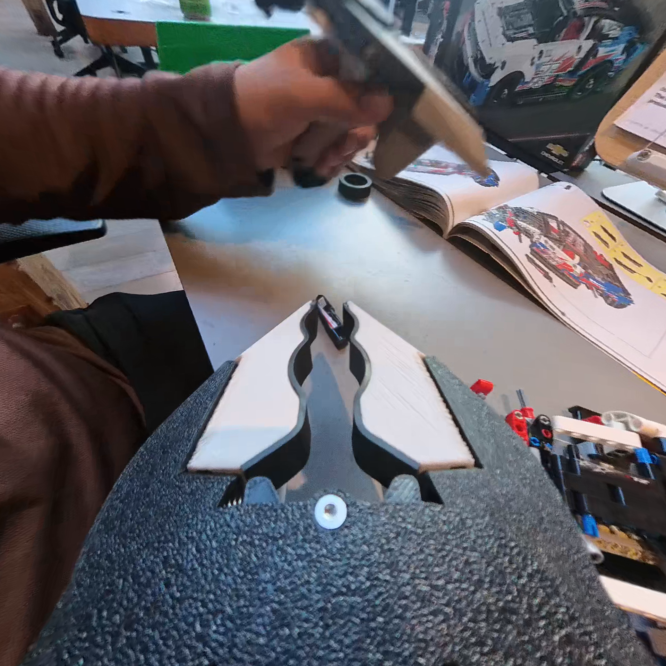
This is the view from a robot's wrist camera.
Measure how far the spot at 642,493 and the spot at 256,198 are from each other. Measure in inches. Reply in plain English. About 15.5 inches.
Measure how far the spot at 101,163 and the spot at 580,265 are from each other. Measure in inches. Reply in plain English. roughly 18.3 inches
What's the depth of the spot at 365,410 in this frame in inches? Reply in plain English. About 3.0 inches.
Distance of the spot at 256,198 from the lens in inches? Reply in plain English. About 13.3 inches.
